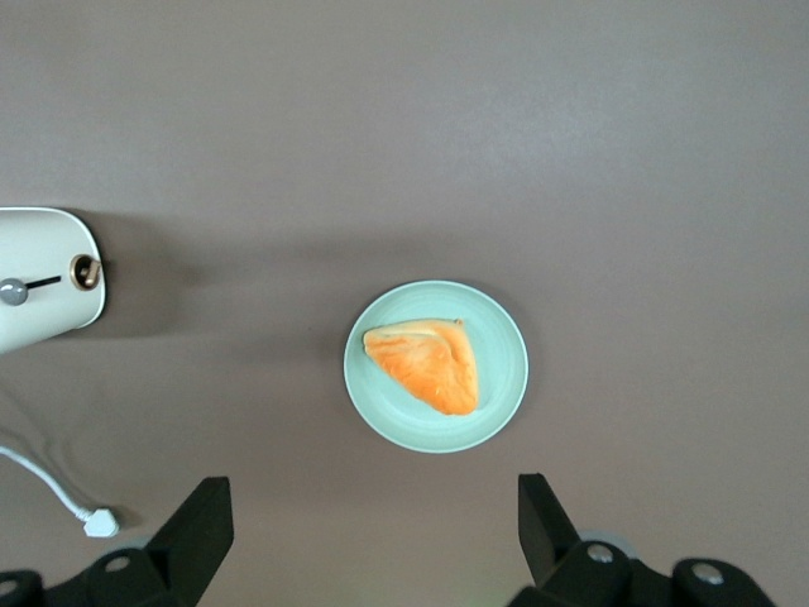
**Answer true or false: the plate near column 406, row 420 would be the shorter one if set beside the triangular orange pastry.**
false

**Which of the plate near column 406, row 420 or the triangular orange pastry would leave more free room in a box after being packed?**
the triangular orange pastry

